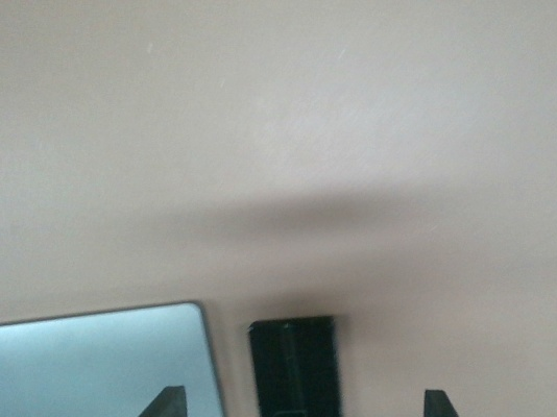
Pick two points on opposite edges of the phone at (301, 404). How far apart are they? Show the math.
True span ≈ 6.9 cm
Opposite edges: (259, 408), (341, 401)
Span in pixels = sqrt((341 - 259)^2 + (408 - 401)^2) = 82 px
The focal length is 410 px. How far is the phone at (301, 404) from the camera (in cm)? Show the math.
Distance = focal length * true span / span in pixels = 410 * 6.9 / 82 = 34.5 cm
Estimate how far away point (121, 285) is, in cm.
32.5
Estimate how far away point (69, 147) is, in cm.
30.4
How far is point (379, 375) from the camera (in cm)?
34.3
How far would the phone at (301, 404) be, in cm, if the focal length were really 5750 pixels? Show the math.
Distance = focal length * true span / span in pixels = 5750 * 6.9 / 82 = 483.8 cm
